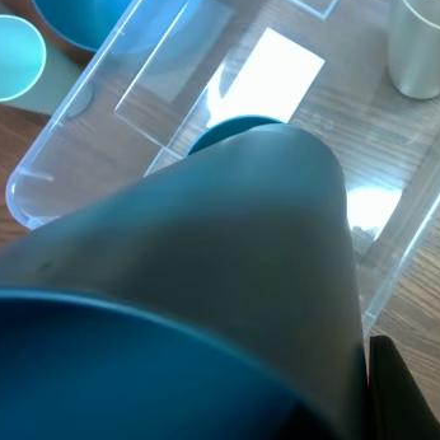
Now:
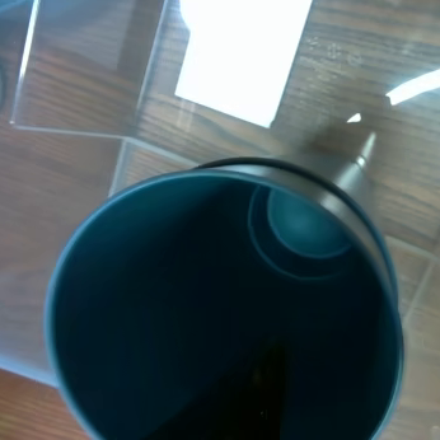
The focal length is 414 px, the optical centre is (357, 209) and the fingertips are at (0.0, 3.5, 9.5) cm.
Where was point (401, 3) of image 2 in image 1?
[367, 100]
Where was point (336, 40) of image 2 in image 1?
[319, 112]
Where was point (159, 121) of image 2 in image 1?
[188, 141]
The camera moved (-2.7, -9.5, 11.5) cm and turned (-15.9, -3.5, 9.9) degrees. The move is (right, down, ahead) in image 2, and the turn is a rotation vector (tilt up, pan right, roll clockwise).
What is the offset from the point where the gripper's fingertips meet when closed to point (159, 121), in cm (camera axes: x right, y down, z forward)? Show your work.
In image 1: (188, 141)
Lens distortion: small
With the camera's turn undone = (188, 141) rotated by (15.9, 3.5, -9.9) degrees = (185, 49)
Parallax in y = 49 - 121 = -72 px
Pixels from centre = 49 - 209 = -160 px
Depth = (focal length × move down - pixels from centre × move ahead) / parallax = (414 × (-9.5) - (-160) × 11.5) / (-72) = (-3933 - (-1840)) / (-72) = -2093 / (-72) = 29.1 cm
Right of the camera = (x - centre x) × depth / focal length = (159 - 357) × 29.1 / 414 = -13.9 cm
Down from the camera = (y - centre y) × depth / focal length = (121 - 209) × 29.1 / 414 = -6.2 cm
Offset = (right, down, depth) - fingertips = (-13.9, -6.2, 29.1) - (0.0, 3.5, 9.5) = (-13.9, -9.7, 19.6) cm
Is that point where the fingertips would close? no
